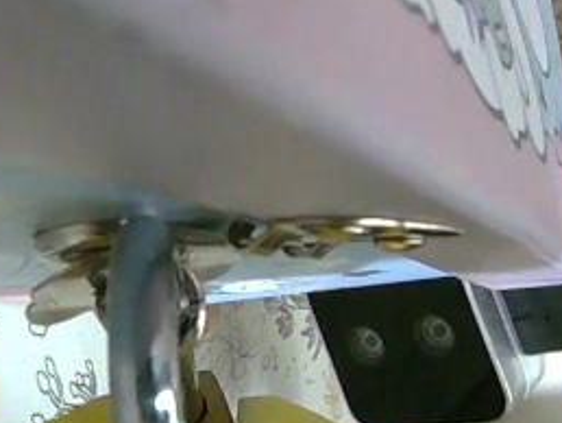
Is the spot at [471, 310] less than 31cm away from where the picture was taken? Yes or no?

yes

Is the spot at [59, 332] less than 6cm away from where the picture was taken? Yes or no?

no

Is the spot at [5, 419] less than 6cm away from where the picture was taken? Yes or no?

no

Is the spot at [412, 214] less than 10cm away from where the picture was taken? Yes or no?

yes

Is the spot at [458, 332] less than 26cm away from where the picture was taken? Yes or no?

yes

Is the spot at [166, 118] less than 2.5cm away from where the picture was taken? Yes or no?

no

